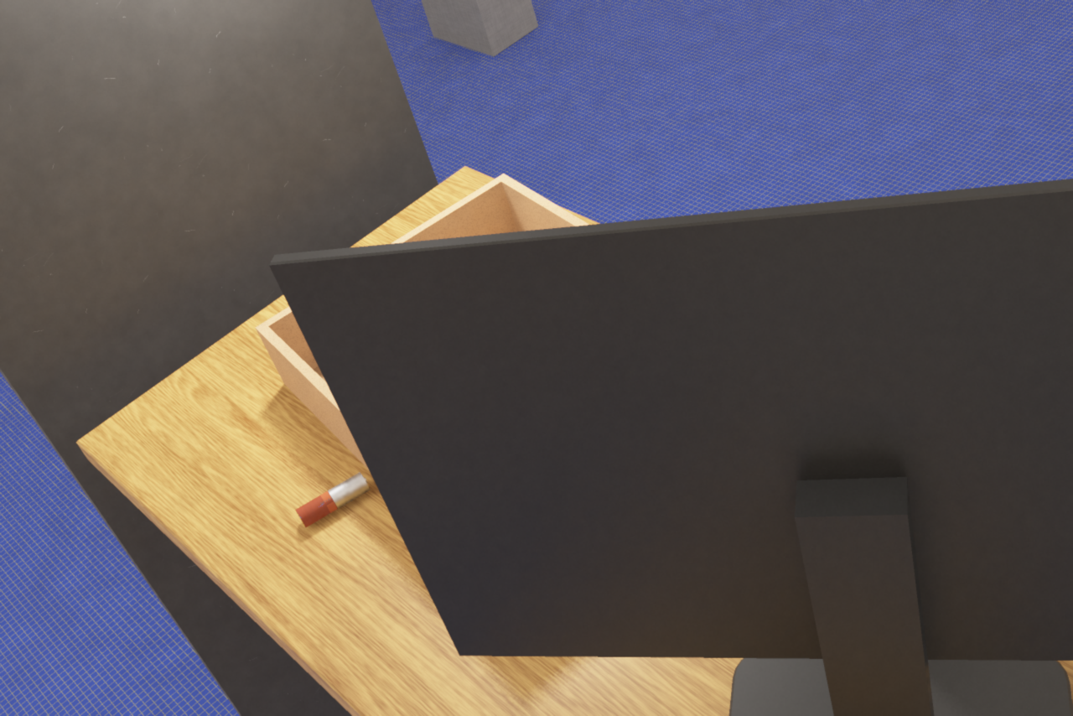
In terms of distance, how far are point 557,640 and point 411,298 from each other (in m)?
0.280

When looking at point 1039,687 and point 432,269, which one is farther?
point 1039,687

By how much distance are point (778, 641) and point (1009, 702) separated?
0.615 ft

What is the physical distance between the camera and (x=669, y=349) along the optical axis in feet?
2.125

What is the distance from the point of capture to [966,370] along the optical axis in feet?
2.039

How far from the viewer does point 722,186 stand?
282.6cm

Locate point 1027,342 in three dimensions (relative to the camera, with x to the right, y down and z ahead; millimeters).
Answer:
(222, -7, 604)

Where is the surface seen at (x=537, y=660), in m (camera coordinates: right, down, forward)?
(0.001, 0.226, 0.999)

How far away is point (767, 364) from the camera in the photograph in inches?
25.29

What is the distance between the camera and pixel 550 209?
51.41 inches

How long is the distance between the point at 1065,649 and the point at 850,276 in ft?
0.961

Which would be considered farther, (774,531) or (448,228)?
(448,228)

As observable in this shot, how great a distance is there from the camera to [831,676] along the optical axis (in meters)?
0.760

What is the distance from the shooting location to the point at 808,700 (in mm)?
904

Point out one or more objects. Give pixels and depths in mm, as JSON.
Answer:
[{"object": "battery", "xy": [333, 500], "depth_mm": 1165}]

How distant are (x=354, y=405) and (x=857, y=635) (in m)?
0.301

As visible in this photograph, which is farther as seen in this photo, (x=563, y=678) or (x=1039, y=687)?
(x=563, y=678)

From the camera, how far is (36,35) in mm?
1276
